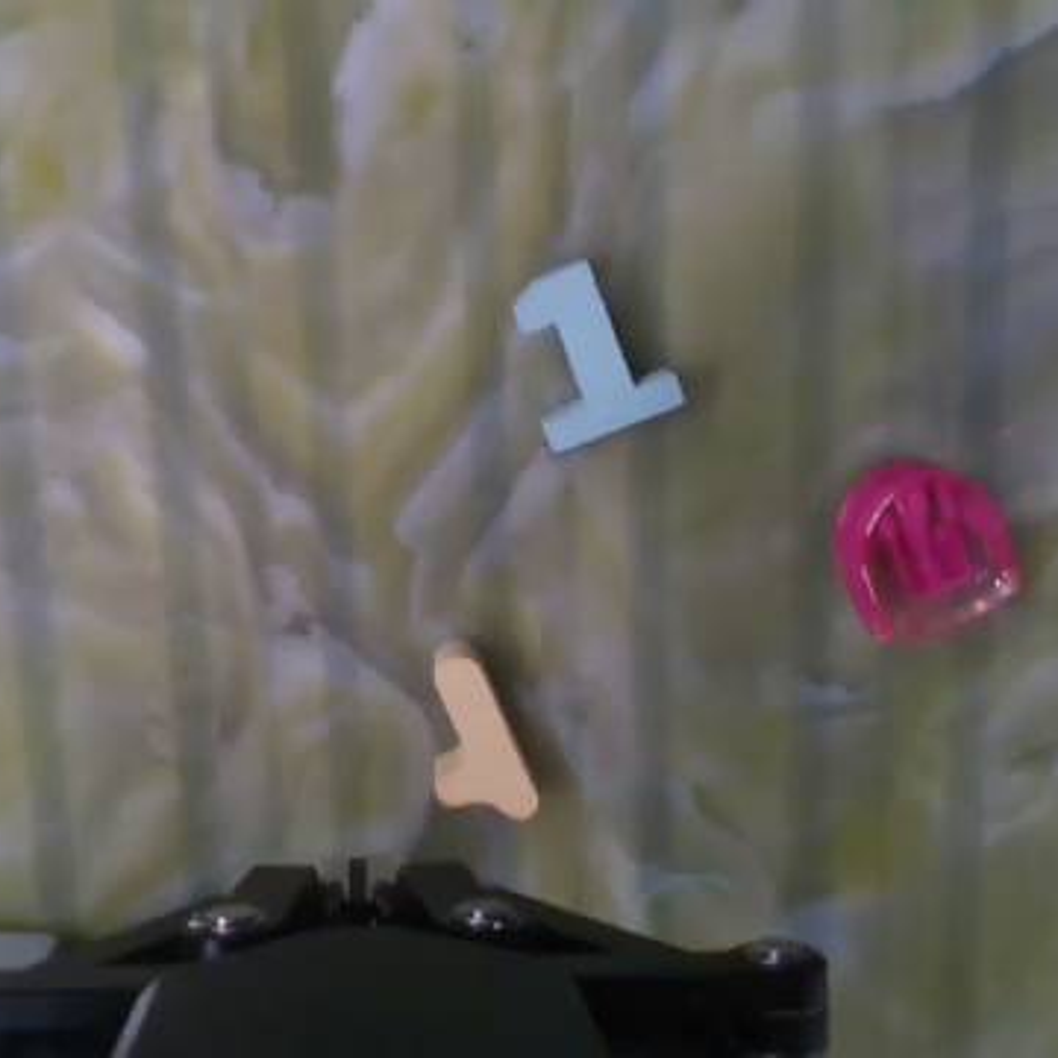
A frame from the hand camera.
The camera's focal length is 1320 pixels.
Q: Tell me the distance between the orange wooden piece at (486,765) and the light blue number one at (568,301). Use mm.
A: 115 millimeters
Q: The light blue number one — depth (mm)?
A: 305 millimeters
